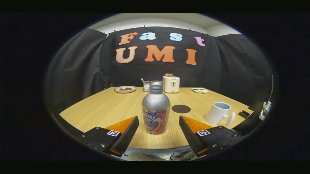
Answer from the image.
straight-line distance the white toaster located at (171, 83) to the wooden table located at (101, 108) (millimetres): 517
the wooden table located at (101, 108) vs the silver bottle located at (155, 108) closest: silver bottle
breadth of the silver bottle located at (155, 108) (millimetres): 63
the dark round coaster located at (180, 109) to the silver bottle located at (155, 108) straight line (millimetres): 229
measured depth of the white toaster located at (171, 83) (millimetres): 610
